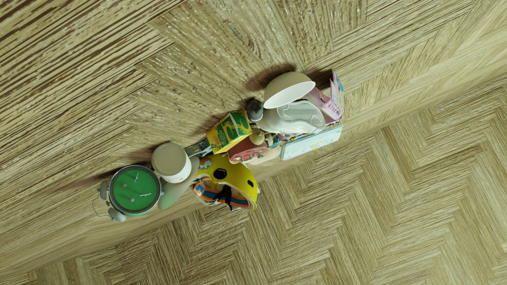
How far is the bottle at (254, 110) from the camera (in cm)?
82.3
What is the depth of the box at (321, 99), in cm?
86.7
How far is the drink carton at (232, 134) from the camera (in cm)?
85.4
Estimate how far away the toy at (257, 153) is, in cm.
129.3
